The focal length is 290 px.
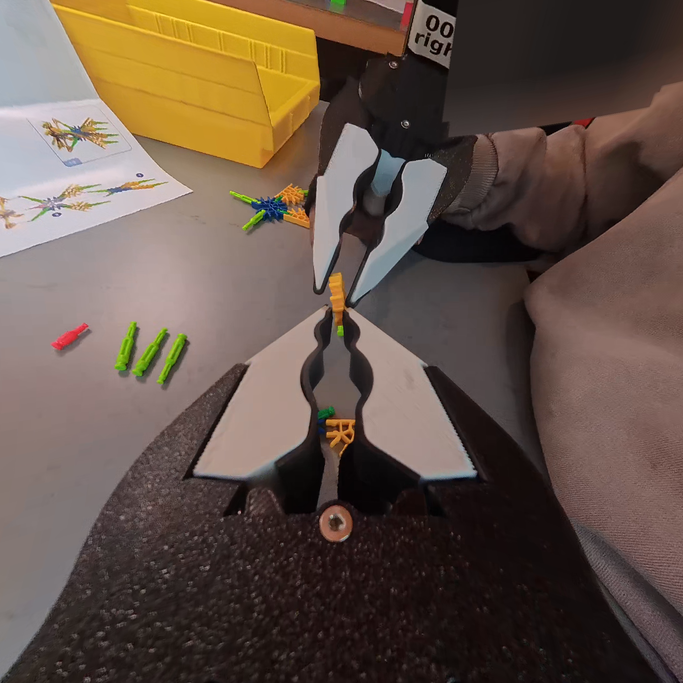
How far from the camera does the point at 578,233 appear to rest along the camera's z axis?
305 millimetres

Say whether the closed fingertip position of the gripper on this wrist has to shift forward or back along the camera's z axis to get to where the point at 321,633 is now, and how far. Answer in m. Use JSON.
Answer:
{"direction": "back", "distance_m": 0.113}

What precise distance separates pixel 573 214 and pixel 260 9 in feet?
1.837

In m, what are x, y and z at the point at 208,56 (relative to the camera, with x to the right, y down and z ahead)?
(-0.125, -0.269, 0.271)

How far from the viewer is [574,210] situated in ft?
0.943

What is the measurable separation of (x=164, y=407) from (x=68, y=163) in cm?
28.8

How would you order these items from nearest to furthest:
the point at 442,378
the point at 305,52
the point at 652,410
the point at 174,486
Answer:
the point at 174,486, the point at 442,378, the point at 652,410, the point at 305,52

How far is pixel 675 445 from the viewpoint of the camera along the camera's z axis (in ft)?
0.453

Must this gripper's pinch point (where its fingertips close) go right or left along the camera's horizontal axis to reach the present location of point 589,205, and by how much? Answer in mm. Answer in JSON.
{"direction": "right", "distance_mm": 248}

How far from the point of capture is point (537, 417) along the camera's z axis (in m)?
0.196

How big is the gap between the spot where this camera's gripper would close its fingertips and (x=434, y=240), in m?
0.197

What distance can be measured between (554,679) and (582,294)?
237mm

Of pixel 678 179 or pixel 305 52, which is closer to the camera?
pixel 678 179

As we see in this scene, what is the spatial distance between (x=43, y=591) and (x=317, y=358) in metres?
0.156

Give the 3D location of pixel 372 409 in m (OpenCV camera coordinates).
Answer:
(0.009, 0.019, 0.081)

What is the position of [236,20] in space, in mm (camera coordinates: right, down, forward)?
(-144, -443, 395)

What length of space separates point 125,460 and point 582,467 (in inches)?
9.94

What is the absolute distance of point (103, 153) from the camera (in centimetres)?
29.6

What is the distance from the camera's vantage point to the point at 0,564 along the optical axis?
12.5 centimetres

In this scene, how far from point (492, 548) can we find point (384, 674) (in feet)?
0.082

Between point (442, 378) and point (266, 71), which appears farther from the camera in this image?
point (266, 71)

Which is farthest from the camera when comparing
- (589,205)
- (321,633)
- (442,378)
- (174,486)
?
(589,205)

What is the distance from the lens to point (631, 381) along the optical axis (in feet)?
0.526

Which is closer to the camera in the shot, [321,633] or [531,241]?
[321,633]

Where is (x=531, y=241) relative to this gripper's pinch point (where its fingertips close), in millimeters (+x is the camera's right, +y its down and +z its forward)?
(204, -93, 154)

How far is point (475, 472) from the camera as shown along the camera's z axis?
6.5 cm

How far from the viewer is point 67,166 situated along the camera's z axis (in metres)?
0.279
